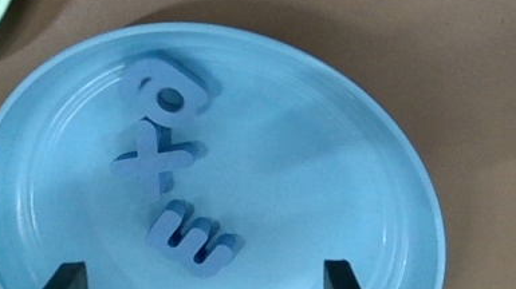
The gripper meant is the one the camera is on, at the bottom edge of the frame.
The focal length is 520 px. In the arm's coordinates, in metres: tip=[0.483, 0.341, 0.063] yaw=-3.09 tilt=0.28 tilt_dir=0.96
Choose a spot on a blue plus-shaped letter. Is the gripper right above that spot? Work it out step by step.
Blue plus-shaped letter: at (152, 166)
Where the gripper would land: (238, 179)
Gap right in the picture ≈ -0.037 m
Gap up in the picture ≈ 0.006 m
Picture right, in the arm's axes = (cos(yaw), sin(yaw)) = (cos(-3.09), sin(-3.09)) = (-0.999, -0.052)
Picture up, in the arm's axes = (-sin(yaw), cos(yaw)) = (0.052, -0.999)
Move = gap right × picture right + gap up × picture up = -0.037 × (-0.999, -0.052) + 0.006 × (0.052, -0.999) = (0.037, -0.004) m
Target = tip + move = (0.483, 0.341) + (0.037, -0.004) = (0.520, 0.337) m
Length of the move = √(0.037² + (-0.004)²) = 0.037 m
Lined up (within 0.02 m)? 0.037 ≥ 0.02, so no
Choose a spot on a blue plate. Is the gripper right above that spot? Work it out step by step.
Blue plate: at (304, 173)
Where the gripper would land: (238, 179)
Gap right in the picture ≈ 0.028 m
Gap up in the picture ≈ 0.006 m
Picture right, in the arm's axes = (cos(yaw), sin(yaw)) = (cos(-3.09), sin(-3.09)) = (-0.999, -0.052)
Picture up, in the arm's axes = (-sin(yaw), cos(yaw)) = (0.052, -0.999)
Move = gap right × picture right + gap up × picture up = 0.028 × (-0.999, -0.052) + 0.006 × (0.052, -0.999) = (-0.028, -0.007) m
Target = tip + move = (0.483, 0.341) + (-0.028, -0.007) = (0.455, 0.334) m
Length of the move = √((-0.028)² + (-0.007)²) = 0.029 m
Lined up (within 0.02 m)? 0.029 ≥ 0.02, so no
